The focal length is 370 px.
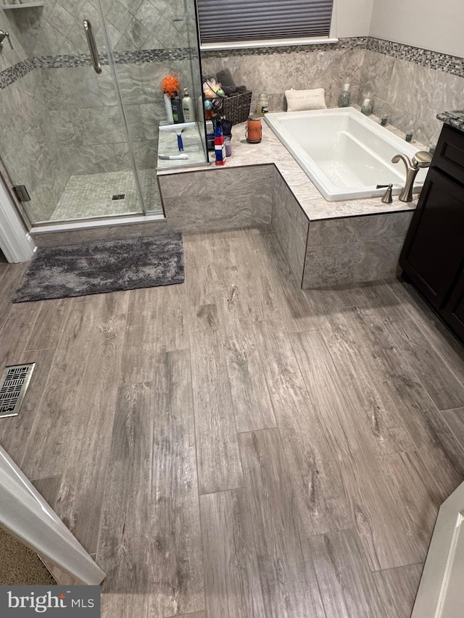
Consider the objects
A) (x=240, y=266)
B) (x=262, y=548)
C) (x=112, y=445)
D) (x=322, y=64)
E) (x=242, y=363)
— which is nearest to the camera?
(x=262, y=548)

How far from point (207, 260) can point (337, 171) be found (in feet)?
4.43

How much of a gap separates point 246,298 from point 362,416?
36.6 inches

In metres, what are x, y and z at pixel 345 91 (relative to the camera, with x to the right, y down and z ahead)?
(0.99, -1.91, 3.20)

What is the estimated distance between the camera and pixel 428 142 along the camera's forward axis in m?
2.58

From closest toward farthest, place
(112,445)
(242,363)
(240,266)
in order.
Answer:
(112,445) < (242,363) < (240,266)

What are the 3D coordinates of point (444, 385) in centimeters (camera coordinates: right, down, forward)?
(97, 35, 166)

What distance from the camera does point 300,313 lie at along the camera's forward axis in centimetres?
205

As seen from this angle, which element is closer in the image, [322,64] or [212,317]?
[212,317]

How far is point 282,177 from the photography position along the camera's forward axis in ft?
7.74

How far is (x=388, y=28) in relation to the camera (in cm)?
276

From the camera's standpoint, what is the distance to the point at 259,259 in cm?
246

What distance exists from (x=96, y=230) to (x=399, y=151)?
2.21 m

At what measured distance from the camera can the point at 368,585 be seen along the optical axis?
113 centimetres

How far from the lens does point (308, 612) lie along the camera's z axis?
43.0 inches

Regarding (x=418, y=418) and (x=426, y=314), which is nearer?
(x=418, y=418)

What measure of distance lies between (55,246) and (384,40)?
2.96m

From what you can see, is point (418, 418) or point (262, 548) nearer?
point (262, 548)

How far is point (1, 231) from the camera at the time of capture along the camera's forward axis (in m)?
2.36

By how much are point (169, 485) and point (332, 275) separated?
4.74 feet

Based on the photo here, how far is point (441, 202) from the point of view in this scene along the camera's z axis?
1.74 m

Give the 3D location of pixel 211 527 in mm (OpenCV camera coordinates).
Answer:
(-72, 761, 1271)

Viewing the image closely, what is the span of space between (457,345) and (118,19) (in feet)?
10.6
